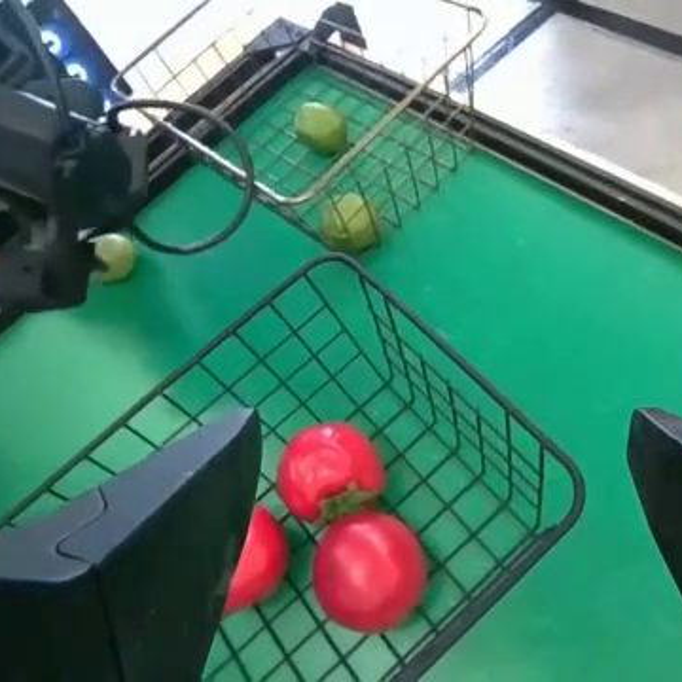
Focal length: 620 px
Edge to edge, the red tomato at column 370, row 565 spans 2.6 inches.
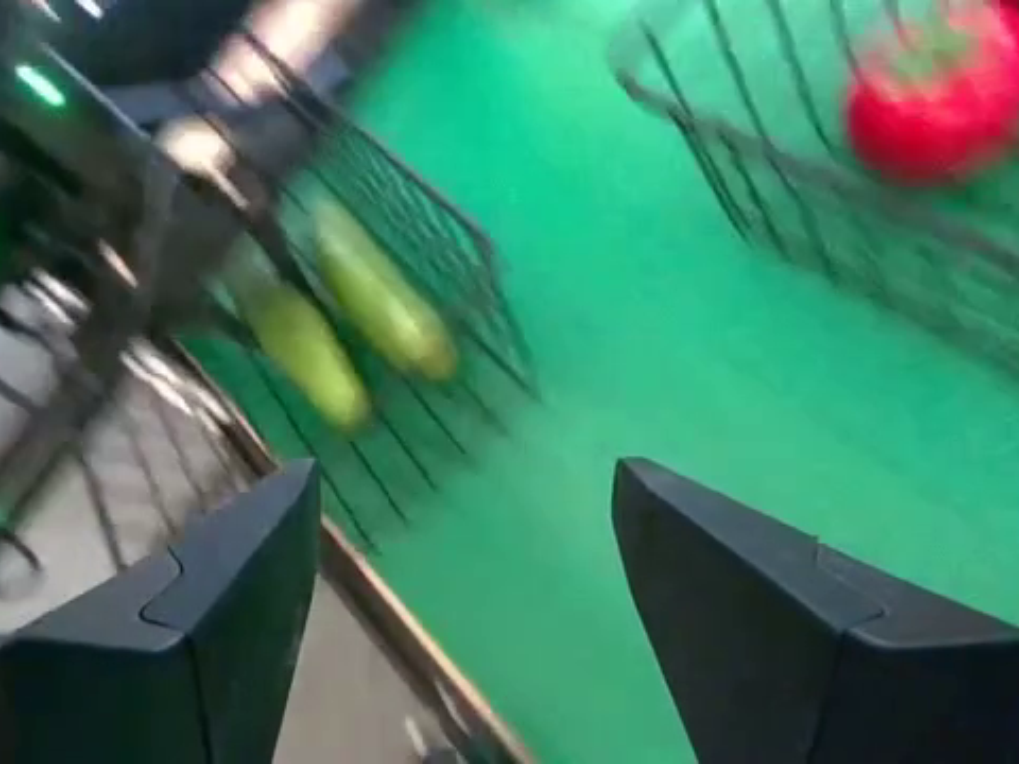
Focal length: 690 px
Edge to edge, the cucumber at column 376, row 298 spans 1.6 inches.
